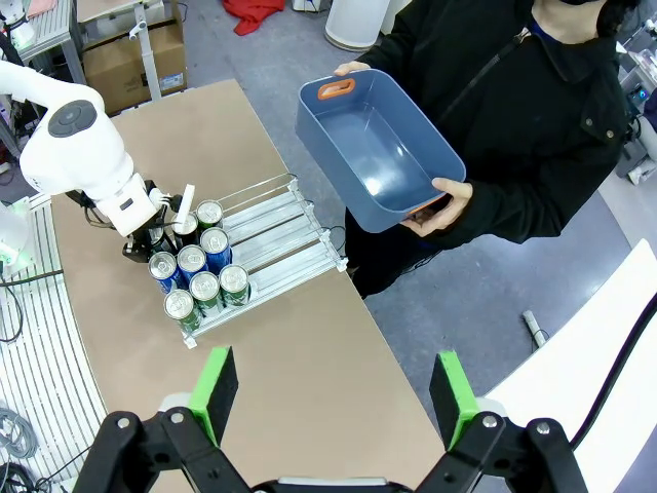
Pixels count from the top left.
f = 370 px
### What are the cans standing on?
A slatted metal rack

### delta depth the spot located at (274, 228) vs the blue bin located at (376, 154) (mm)? Just the number.
134

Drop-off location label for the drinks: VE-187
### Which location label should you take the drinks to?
The drinks should go to the location labelled VE-187.

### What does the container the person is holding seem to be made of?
It seems to be made of smooth plastic.

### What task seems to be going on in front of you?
Moving cans between a rack and a bin

### What is the distance between the camera and the surface at (52, 12) (mm)? Just the number.
1181

### how far the spot located at (274, 228) from the blue bin located at (376, 154)
Report lengths in mm. Just the number.
284

